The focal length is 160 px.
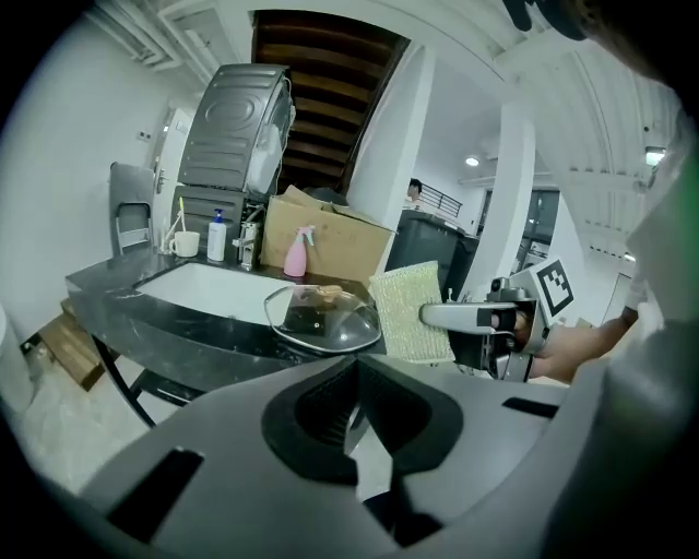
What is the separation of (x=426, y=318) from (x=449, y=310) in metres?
0.03

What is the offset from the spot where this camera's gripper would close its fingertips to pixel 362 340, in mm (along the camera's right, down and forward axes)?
(15, 88, 240)

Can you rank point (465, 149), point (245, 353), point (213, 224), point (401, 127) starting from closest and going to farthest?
point (245, 353), point (213, 224), point (401, 127), point (465, 149)

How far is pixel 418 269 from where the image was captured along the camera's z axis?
0.618 feet

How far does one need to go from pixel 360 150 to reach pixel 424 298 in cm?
244.5

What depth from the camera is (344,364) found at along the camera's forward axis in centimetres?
9.5

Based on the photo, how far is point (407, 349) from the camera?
19.1cm

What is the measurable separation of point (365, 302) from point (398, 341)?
14.61 inches

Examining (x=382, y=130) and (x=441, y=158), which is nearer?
(x=382, y=130)

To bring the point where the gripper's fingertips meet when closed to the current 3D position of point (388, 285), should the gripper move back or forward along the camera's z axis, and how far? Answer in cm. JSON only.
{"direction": "forward", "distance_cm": 9.3}

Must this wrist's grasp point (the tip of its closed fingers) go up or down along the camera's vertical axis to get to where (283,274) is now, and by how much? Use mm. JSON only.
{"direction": "up", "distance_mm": 59}

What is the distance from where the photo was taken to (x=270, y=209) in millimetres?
594

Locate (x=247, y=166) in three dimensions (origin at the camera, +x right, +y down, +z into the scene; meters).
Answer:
(-0.569, -0.601, 0.717)

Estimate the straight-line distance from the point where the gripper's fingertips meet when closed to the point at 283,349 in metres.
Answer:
0.22

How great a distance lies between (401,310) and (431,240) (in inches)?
44.33

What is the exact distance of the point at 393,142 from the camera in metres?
0.96

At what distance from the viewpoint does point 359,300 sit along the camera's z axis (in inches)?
22.02

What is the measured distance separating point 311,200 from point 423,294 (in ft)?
3.64

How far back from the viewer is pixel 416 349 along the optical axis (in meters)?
0.19

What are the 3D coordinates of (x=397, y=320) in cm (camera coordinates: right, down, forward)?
(5.7, 5.6, 19.8)

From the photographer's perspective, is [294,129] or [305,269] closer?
[305,269]

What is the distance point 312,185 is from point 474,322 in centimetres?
276.9

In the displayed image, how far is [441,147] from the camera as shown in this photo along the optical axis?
4.03 metres

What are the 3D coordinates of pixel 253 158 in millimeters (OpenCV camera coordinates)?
(-549, -663, 735)

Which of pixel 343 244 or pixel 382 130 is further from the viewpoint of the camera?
pixel 382 130

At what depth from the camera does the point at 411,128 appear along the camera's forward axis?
2.511 ft

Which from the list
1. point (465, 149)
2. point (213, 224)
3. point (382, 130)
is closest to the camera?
point (213, 224)
